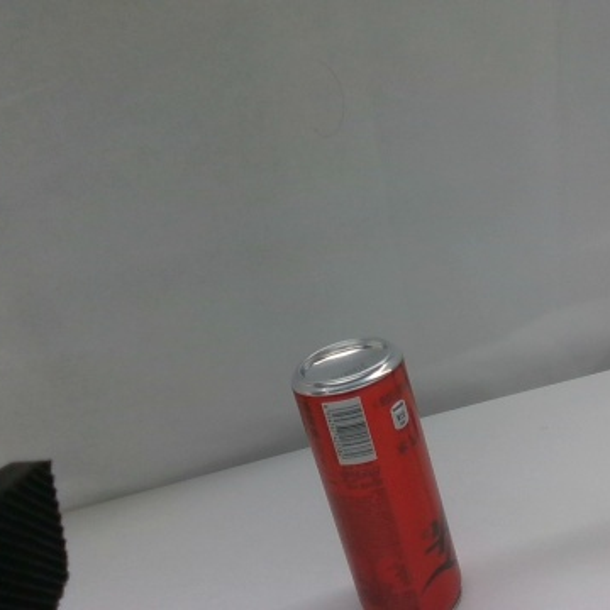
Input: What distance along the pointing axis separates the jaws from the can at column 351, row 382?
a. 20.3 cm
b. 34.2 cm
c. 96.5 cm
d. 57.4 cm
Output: a
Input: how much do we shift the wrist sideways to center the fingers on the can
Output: 0.7 cm left.
